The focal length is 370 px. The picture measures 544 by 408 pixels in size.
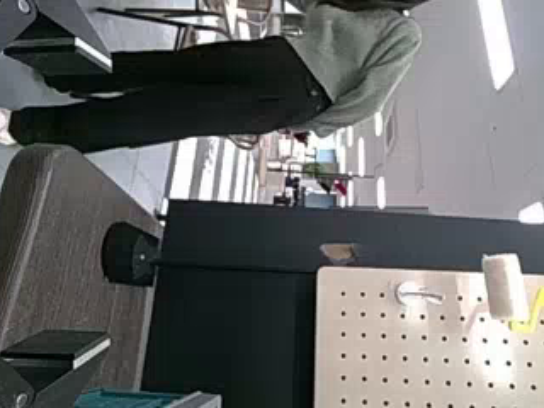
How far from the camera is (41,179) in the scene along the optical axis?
33.9 centimetres

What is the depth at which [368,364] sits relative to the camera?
521 mm

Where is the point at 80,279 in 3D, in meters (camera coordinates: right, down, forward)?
(-0.209, 0.083, 0.408)

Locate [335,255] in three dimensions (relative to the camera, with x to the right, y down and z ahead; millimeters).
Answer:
(106, 86, 608)

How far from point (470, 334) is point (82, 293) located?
516mm

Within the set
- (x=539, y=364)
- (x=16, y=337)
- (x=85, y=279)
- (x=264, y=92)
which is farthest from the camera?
(x=264, y=92)

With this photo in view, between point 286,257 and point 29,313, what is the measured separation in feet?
1.210

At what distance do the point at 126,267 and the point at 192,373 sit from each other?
0.201 metres

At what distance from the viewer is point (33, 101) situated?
1139 mm

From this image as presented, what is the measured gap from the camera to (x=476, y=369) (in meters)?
0.504

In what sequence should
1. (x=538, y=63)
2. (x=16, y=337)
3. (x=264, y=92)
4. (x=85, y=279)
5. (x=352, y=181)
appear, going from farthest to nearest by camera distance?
(x=352, y=181)
(x=538, y=63)
(x=264, y=92)
(x=85, y=279)
(x=16, y=337)

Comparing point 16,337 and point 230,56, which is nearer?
point 16,337

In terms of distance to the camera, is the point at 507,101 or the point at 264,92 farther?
the point at 507,101

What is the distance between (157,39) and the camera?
192.7 cm

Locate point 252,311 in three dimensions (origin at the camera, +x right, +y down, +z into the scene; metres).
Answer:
(-0.031, 0.171, 0.585)

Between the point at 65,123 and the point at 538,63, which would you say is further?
the point at 538,63

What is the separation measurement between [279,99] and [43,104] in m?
0.777

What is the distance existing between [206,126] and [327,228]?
1.673 feet

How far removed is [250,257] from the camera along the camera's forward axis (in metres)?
0.616

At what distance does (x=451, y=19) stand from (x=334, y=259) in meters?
3.952

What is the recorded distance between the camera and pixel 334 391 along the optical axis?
0.513 m

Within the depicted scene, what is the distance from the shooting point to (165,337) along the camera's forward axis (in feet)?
1.906

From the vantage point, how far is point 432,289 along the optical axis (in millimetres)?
546
